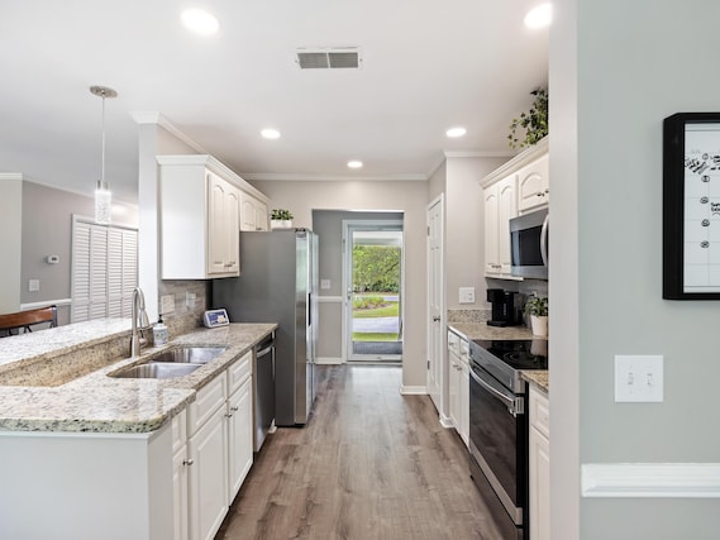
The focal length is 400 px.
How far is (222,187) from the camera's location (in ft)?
10.3

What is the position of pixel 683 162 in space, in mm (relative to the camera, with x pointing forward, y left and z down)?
(1022, -805, -268)

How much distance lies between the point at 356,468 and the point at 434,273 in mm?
2027

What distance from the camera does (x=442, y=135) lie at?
3226 mm

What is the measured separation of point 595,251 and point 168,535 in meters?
1.51

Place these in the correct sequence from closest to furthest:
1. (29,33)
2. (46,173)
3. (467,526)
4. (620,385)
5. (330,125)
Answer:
(620,385) → (29,33) → (467,526) → (330,125) → (46,173)

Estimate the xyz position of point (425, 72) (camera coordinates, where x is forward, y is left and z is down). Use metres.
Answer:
(2.17, -0.35, -1.07)

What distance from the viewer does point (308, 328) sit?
3685 mm

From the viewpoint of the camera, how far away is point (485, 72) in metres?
2.18

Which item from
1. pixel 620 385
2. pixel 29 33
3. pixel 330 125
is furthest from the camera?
pixel 330 125

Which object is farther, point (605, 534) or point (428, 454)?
point (428, 454)

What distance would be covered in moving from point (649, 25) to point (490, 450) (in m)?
2.05

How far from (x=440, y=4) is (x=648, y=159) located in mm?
1043

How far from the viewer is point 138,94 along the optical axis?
7.82 feet

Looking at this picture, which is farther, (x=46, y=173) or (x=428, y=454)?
(x=46, y=173)

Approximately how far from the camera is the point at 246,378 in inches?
102

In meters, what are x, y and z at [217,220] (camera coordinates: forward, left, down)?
(3.03, 1.10, -0.38)

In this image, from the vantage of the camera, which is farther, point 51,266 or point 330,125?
point 51,266

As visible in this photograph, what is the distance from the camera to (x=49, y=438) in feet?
3.56

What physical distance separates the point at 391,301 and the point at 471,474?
3.47 metres

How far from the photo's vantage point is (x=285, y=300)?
350 centimetres

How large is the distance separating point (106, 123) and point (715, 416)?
12.0 ft

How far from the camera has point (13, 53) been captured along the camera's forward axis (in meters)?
1.92
